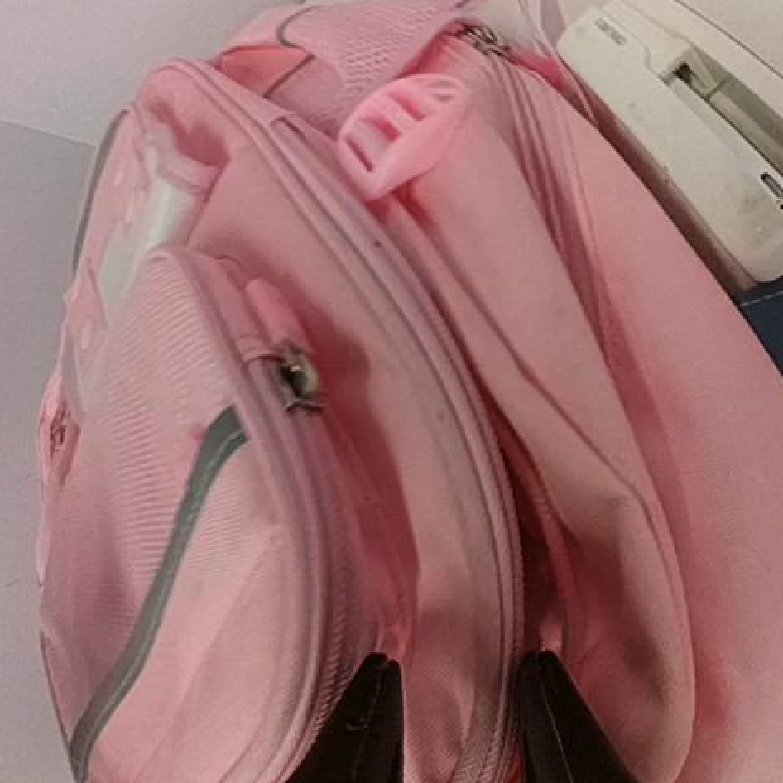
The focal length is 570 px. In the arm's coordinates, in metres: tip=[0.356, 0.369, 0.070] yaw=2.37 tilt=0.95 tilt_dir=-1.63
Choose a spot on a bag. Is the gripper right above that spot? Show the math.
Bag: at (282, 500)
Going straight down, the gripper lands at: (479, 672)
Offset right in the image ≈ -0.021 m
Offset up in the image ≈ 0.031 m
Image right, in the arm's axes = (cos(yaw), sin(yaw)) = (cos(2.37), sin(2.37)) = (-0.717, 0.697)
Image up, in the arm's axes = (-sin(yaw), cos(yaw)) = (-0.697, -0.717)
Move = offset right × image right + offset up × image up = -0.021 × (-0.717, 0.697) + 0.031 × (-0.697, -0.717) = (-0.007, -0.037) m
New position = tip + move = (0.356, 0.369) + (-0.007, -0.037) = (0.349, 0.332) m
Length of the move = √((-0.007)² + (-0.037)²) = 0.038 m
Lined up (within 0.02 m)? 0.038 ≥ 0.02, so no
